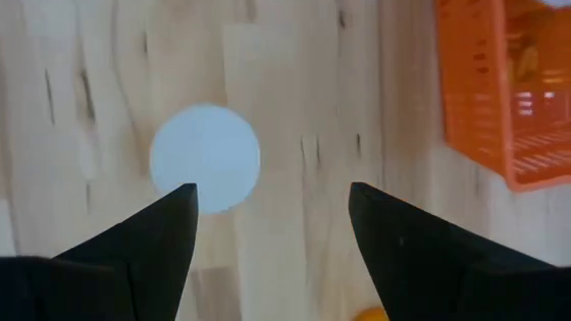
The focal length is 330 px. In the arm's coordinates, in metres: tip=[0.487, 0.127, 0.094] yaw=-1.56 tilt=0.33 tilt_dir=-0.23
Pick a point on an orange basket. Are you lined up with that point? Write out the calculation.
Orange basket: pixel (504, 36)
Spot straight below the gripper: (251, 168)
Gap right in the image ≈ 0.112 m
Gap up in the image ≈ 0.067 m
Image right, in the arm's axes = (cos(yaw), sin(yaw)) = (cos(-1.56), sin(-1.56)) = (0.011, -1.000)
Image up, in the arm's axes = (-sin(yaw), cos(yaw)) = (1.000, 0.011)
Move = gap right × image right + gap up × image up = 0.112 × (0.011, -1.000) + 0.067 × (1.000, 0.011) = (0.068, -0.111) m
Goal = tip + move = (0.487, 0.127) + (0.068, -0.111) = (0.555, 0.016) m
Length of the move = √(0.068² + (-0.111)²) = 0.130 m
Lined up (within 0.02 m)? 0.130 ≥ 0.02, so no
